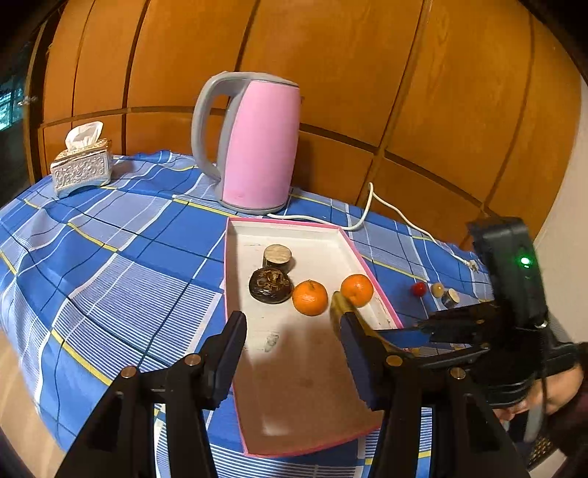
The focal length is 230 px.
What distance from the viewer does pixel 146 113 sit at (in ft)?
1.53

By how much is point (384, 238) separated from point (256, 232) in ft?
0.92

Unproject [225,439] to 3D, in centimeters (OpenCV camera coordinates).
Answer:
(-5.4, 14.6, 13.0)

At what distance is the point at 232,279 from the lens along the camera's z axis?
0.865 feet

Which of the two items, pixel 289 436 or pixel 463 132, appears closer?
pixel 289 436

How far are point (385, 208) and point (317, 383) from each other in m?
0.49

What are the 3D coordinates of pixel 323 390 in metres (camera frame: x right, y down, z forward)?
(0.029, 0.126, 0.185)

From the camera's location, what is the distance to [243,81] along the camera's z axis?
0.26 meters

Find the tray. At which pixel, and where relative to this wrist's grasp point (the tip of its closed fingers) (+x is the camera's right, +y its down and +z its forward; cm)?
[235,257], offset (-7.7, -3.3, 16.7)

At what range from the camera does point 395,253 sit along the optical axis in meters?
0.43

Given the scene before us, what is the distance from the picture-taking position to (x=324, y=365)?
0.21 m

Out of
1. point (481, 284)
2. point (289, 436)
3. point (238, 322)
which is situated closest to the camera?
point (238, 322)

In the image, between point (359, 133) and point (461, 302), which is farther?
point (359, 133)

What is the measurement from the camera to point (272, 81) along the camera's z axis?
10.57 inches

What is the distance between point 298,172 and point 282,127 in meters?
0.22

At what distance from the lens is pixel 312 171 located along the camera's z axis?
0.53 m

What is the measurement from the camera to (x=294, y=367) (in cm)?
19.9

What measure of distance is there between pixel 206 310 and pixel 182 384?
0.18m
